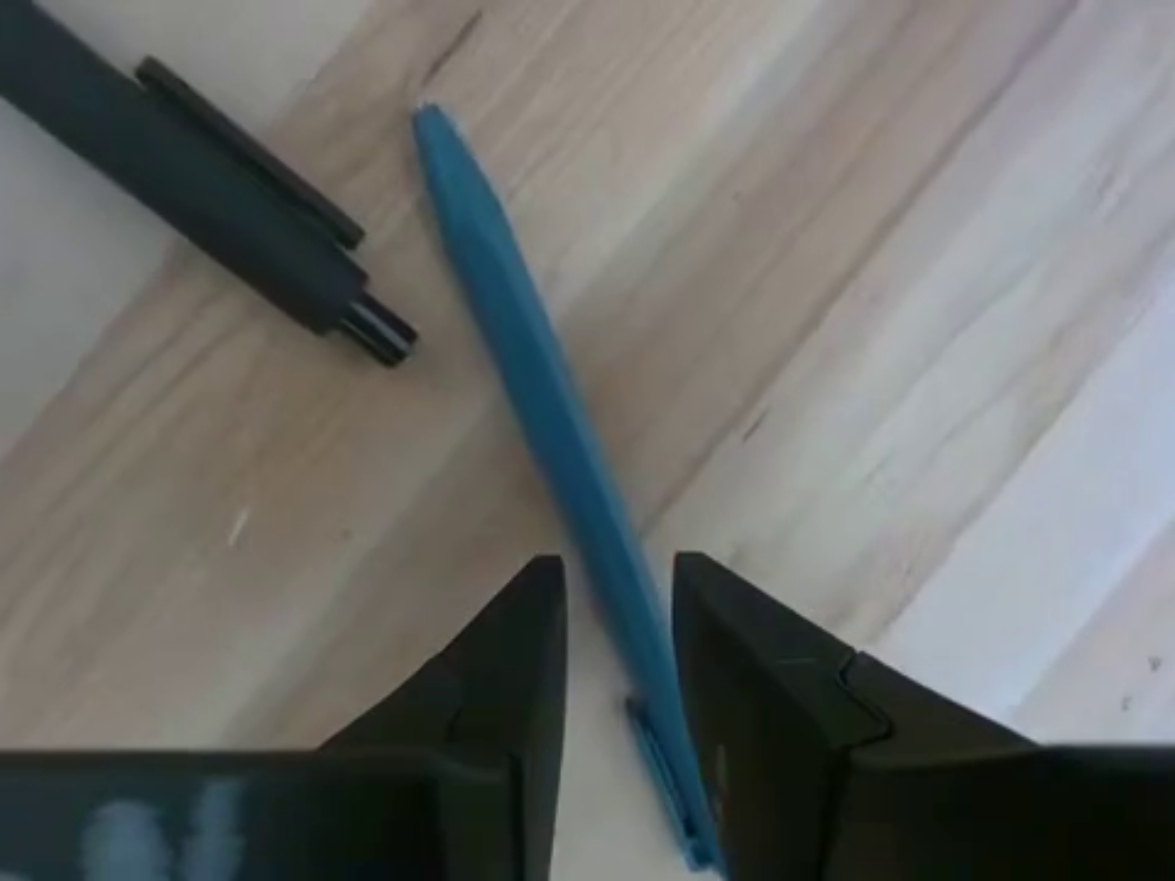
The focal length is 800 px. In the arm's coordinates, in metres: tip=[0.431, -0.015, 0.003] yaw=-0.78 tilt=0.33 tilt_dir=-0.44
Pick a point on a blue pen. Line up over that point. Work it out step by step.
Blue pen: at (539, 429)
Where the gripper would land: (593, 548)
Offset right in the image ~ -0.009 m
Offset up in the image ~ 0.019 m
Image right, in the arm's axes = (cos(yaw), sin(yaw)) = (cos(-0.78), sin(-0.78)) = (0.711, -0.703)
Image up, in the arm's axes = (-sin(yaw), cos(yaw)) = (0.703, 0.711)
Move = offset right * image right + offset up * image up = -0.009 * (0.711, -0.703) + 0.019 * (0.703, 0.711) = (0.007, 0.020) m
Target = tip + move = (0.431, -0.015) + (0.007, 0.020) = (0.438, 0.005) m
Length of the move = sqrt(0.007**2 + 0.020**2) = 0.021 m
Lined up to begin with (within 0.02 m)? 0.021 >= 0.02, so no
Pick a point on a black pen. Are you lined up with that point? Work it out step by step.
Black pen: at (150, 150)
Where the gripper would land: (593, 548)
Offset right in the image ~ -0.054 m
Offset up in the image ~ 0.055 m
Image right, in the arm's axes = (cos(yaw), sin(yaw)) = (cos(-0.78), sin(-0.78)) = (0.711, -0.703)
Image up, in the arm's axes = (-sin(yaw), cos(yaw)) = (0.703, 0.711)
Move = offset right * image right + offset up * image up = -0.054 * (0.711, -0.703) + 0.055 * (0.703, 0.711) = (0.000, 0.077) m
Target = tip + move = (0.431, -0.015) + (0.000, 0.077) = (0.431, 0.062) m
Length of the move = sqrt(0.000**2 + 0.077**2) = 0.077 m
Lined up (within 0.02 m)? 0.077 >= 0.02, so no
